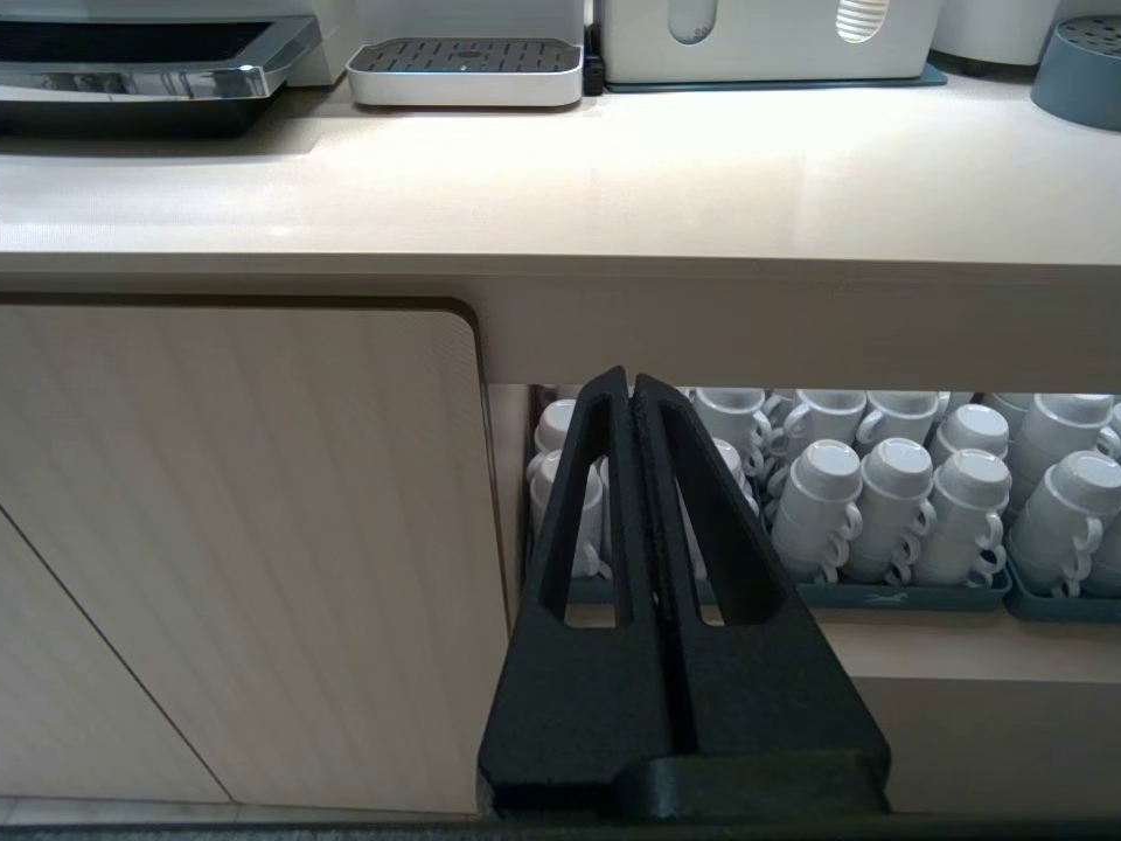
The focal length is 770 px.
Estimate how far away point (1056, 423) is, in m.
0.804
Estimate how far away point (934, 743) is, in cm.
90.5
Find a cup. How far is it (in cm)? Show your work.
Position in the image: (904, 410)
Edge pixels: (860, 423), (932, 423)
Size in pixels = 932 - 860 = 72 px
True size ~ 7.8 cm
Depth = focal length * true size / size in pixels = 770 * 7.8 / 72 = 83.4 cm
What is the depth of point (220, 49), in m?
0.579
